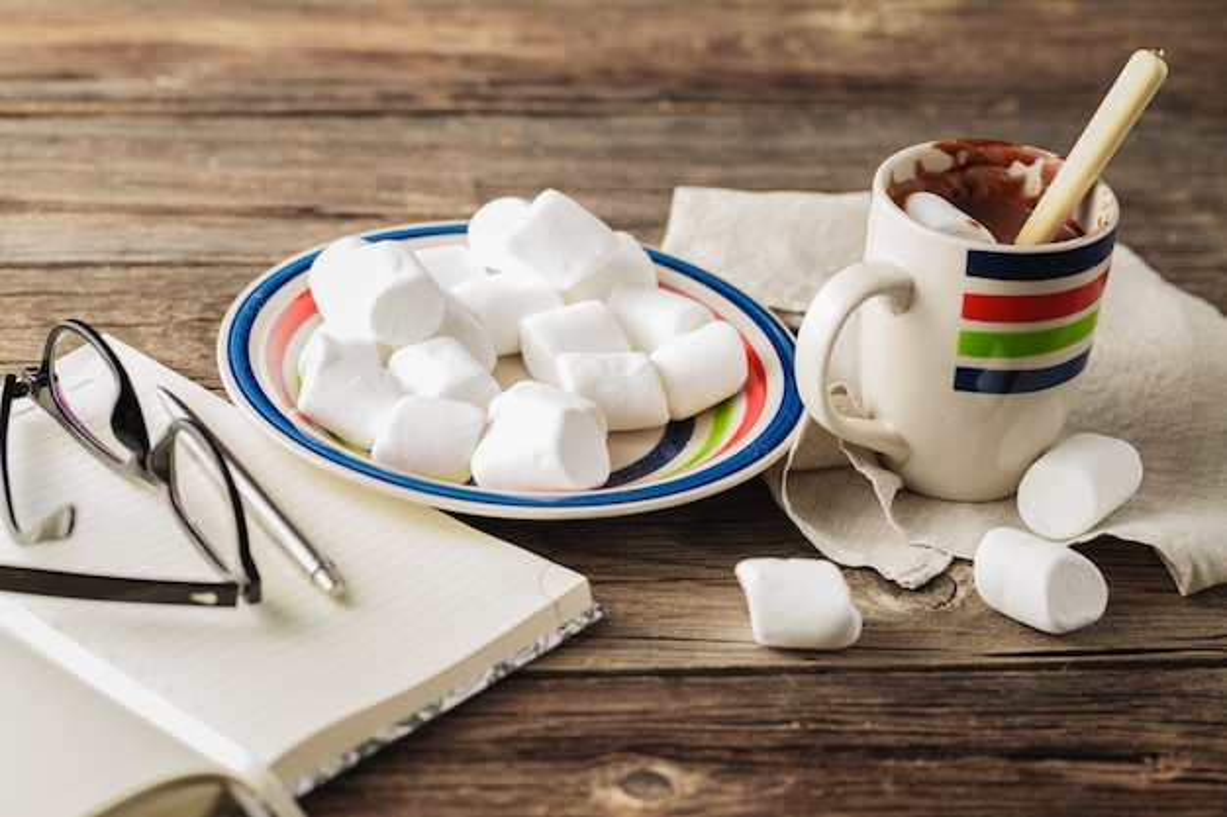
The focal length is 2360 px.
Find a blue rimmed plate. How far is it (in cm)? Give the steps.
Location: (634, 453)
Endpoints: (218, 363), (794, 430)
Span in the image = sqrt((794 - 218)**2 + (430 - 363)**2) = 580 px
Real span ~ 19.5 cm
Distance from the camera = focal length * real span / span in the image = 2360 * 19.5 / 580 = 79.3 cm
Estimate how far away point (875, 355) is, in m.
0.765
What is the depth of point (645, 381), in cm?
79.7
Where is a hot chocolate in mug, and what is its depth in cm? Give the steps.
Location: (961, 320)
Endpoints: (910, 488), (1016, 147)
Span in the image = sqrt((1016 - 910)**2 + (488 - 147)**2) = 357 px
Real span ~ 11.3 cm
Distance from the camera = focal length * real span / span in the image = 2360 * 11.3 / 357 = 74.7 cm
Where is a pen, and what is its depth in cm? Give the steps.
Location: (267, 510)
Endpoints: (159, 386), (340, 594)
Span in the image = sqrt((340 - 159)**2 + (594 - 386)**2) = 276 px
Real span ~ 8.4 cm
Distance from the camera = focal length * real span / span in the image = 2360 * 8.4 / 276 = 71.8 cm
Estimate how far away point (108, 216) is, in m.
0.957
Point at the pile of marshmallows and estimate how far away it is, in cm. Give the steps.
Location: (492, 312)
Endpoints: (300, 355), (743, 343)
Span in the image = sqrt((743 - 300)**2 + (355 - 343)**2) = 443 px
Real span ~ 15.0 cm
Distance from the camera = focal length * real span / span in the image = 2360 * 15.0 / 443 = 79.9 cm
